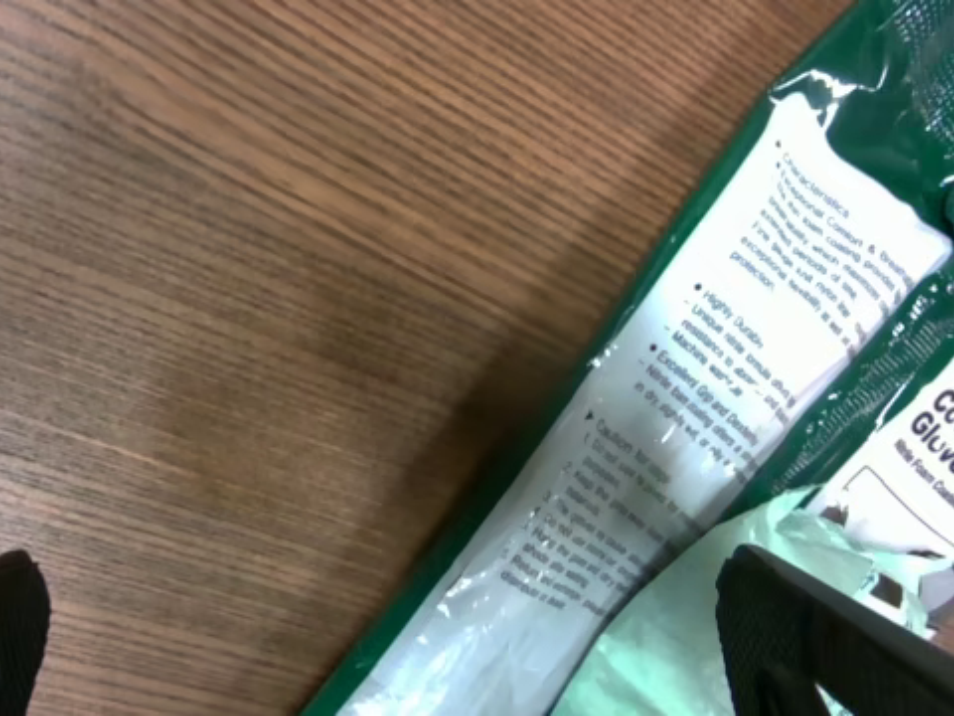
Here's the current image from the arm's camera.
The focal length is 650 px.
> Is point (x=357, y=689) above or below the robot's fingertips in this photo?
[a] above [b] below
b
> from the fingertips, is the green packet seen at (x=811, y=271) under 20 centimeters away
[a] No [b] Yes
b
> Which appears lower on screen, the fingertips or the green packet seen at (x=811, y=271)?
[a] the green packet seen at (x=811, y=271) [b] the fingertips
b
